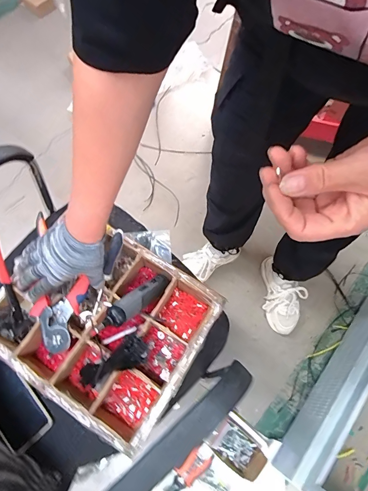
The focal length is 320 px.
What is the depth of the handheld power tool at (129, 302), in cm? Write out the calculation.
Opposite edges: (96, 327), (169, 279)
Real size parallel to the image plane ≈ 14.1 cm
Size in the image = √((169 - 96)² + (327 - 279)²) = 87 px
Depth = focal length × real size / size in the image = 320 × 14.1 / 87 = 51.9 cm
